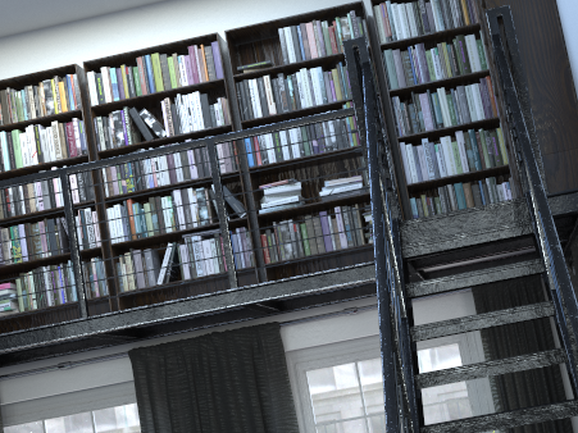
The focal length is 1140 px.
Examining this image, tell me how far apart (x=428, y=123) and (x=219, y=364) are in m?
1.89

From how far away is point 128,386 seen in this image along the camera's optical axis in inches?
280

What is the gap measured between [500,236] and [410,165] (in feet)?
6.95

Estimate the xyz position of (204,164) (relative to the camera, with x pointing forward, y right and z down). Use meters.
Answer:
(6.82, -0.50, -0.31)

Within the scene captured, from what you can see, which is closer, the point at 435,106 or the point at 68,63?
the point at 435,106

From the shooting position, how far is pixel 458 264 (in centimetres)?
656

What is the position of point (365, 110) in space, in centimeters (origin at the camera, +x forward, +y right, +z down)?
(451, 31, -42)

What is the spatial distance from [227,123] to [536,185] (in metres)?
3.27

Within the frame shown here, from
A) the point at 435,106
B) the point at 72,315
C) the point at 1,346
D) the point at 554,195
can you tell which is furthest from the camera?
the point at 72,315

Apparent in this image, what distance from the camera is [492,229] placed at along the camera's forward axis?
4.49 meters

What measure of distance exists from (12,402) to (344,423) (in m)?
2.10

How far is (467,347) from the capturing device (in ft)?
22.1

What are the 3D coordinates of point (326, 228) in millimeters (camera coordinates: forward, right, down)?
(6621, 219, 71)

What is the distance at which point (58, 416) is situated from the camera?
7.18 m

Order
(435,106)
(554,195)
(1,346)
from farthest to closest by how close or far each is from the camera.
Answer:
(435,106) → (1,346) → (554,195)

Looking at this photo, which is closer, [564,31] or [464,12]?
[564,31]

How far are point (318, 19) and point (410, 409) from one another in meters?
3.68

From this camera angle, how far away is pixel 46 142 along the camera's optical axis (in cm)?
702

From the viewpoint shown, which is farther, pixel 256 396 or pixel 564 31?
pixel 256 396

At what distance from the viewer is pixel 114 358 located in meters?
6.96

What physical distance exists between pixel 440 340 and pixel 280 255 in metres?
1.10

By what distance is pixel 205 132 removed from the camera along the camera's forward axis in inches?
270

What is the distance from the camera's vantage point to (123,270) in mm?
6814
